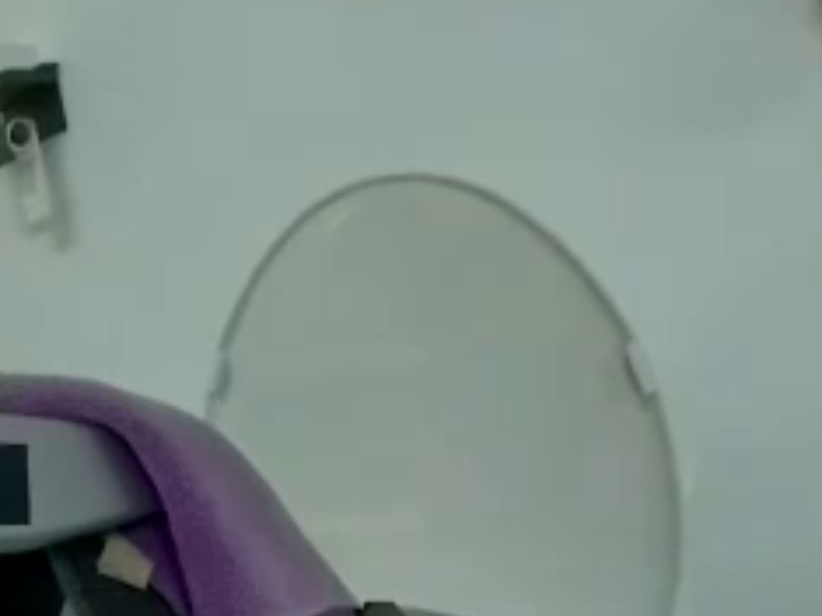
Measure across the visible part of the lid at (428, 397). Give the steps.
Physical span ≈ 31.2 cm
Edges: (219, 352), (674, 450)
Span in the image = √((674 - 219)² + (450 - 352)²) = 465 px
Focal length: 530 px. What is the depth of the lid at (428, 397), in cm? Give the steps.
Distance from the camera = focal length × physical span / span in the image = 530 × 31.2 / 465 = 35.6 cm
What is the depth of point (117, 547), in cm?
13.5
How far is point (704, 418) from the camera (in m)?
0.540
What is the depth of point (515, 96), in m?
0.498
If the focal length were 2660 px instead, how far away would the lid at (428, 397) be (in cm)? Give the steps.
Distance from the camera = focal length × physical span / span in the image = 2660 × 31.2 / 465 = 178.5 cm
